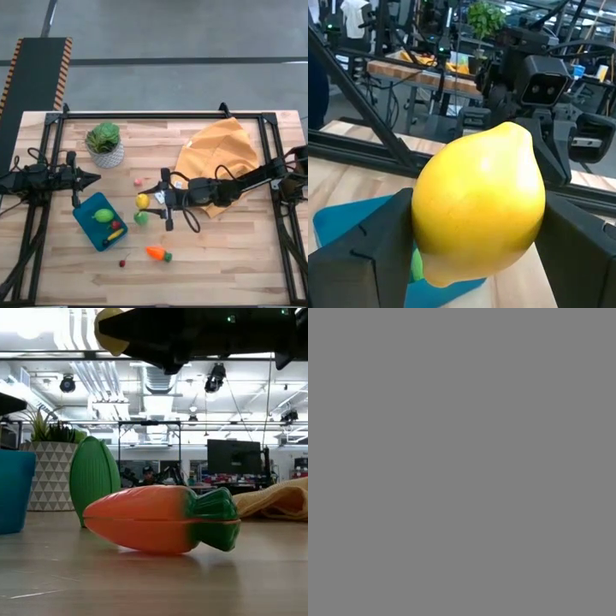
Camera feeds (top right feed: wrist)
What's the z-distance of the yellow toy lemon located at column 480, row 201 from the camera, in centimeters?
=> 8.0
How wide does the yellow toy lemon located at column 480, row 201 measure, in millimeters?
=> 43
